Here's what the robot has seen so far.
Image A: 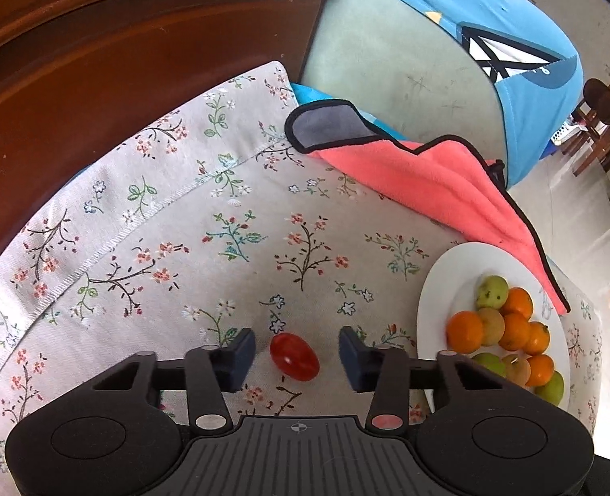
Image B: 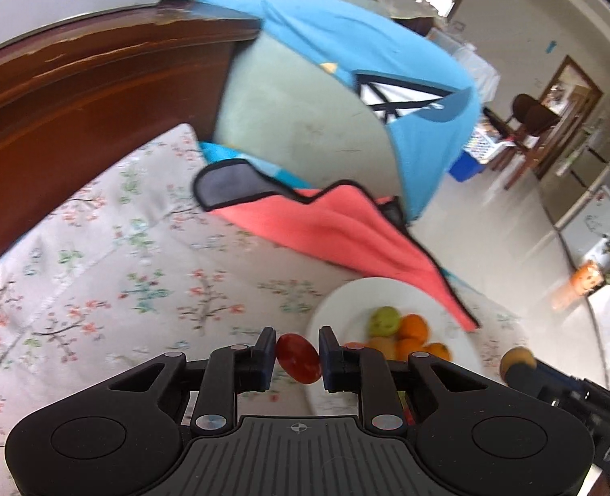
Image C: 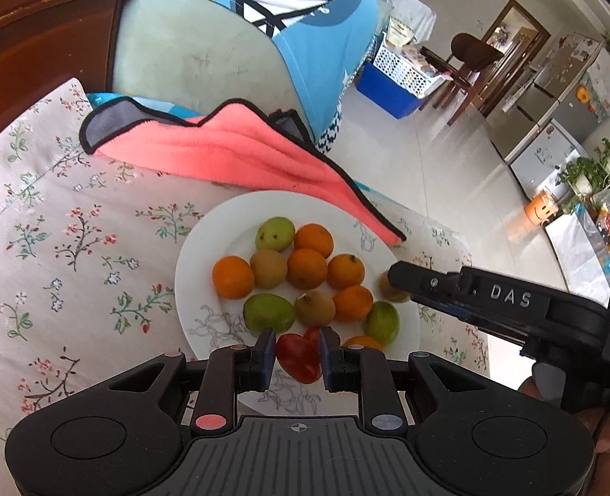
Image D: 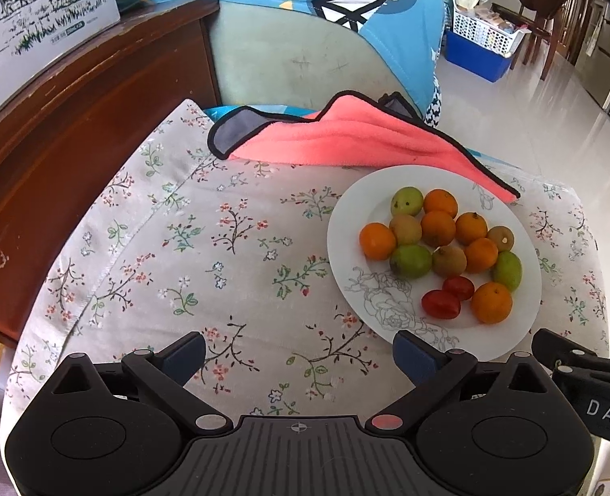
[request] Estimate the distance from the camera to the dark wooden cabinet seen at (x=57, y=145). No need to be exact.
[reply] 8 inches.
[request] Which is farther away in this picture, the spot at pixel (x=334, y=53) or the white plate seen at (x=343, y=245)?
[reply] The spot at pixel (x=334, y=53).
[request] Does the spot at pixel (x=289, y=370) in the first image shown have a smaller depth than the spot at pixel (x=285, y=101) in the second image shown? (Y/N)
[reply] Y.
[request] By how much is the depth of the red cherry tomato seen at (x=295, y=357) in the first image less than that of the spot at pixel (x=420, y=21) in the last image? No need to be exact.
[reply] 4 inches.
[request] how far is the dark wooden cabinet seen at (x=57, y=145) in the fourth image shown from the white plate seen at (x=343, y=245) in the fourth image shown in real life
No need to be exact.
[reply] 11 inches.
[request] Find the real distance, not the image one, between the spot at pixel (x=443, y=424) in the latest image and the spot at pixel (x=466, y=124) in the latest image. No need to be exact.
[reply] 46 inches.
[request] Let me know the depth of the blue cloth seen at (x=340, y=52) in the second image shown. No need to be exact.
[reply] 11 inches.
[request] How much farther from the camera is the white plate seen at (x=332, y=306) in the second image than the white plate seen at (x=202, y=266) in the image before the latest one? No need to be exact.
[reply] 2 inches.
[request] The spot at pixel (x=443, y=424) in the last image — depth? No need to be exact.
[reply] 2 inches.
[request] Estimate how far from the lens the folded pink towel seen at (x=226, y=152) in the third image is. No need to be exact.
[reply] 11 inches.
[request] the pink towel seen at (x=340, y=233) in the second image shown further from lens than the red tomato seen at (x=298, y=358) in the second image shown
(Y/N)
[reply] Y.
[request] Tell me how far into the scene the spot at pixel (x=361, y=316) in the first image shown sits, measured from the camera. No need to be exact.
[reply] 7 inches.
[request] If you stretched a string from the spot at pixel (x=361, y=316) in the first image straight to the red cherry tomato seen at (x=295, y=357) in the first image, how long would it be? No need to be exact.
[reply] 2 inches.
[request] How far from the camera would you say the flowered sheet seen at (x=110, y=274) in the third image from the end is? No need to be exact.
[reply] 8 inches.
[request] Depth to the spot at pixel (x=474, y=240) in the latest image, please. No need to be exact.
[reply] 9 inches.
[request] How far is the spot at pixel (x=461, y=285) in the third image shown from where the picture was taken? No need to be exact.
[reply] 5 inches.
